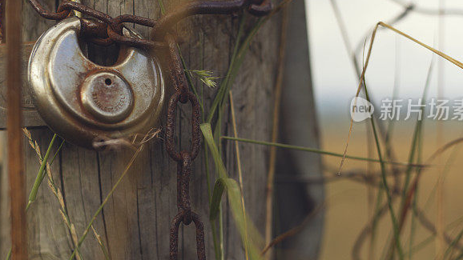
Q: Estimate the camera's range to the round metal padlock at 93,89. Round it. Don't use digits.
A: Thirty-one centimetres.
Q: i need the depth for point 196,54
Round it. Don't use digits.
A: Thirty-four centimetres.
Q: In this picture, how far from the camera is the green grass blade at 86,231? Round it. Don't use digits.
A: Thirty-one centimetres.
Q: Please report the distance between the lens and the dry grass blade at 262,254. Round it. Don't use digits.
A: Twenty-nine centimetres.
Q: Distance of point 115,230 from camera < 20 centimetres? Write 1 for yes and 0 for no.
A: 0
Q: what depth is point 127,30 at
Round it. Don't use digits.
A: Thirty-two centimetres.
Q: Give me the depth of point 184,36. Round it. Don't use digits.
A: Thirty-four centimetres.
